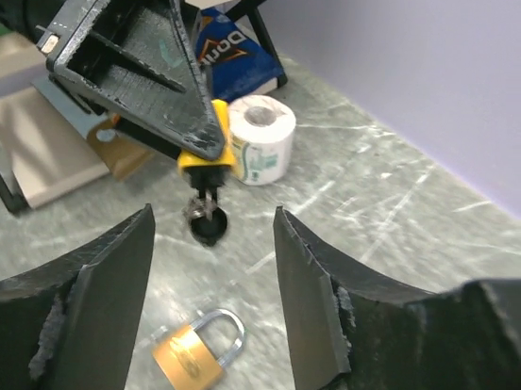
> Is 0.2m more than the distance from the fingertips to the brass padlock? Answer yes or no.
No
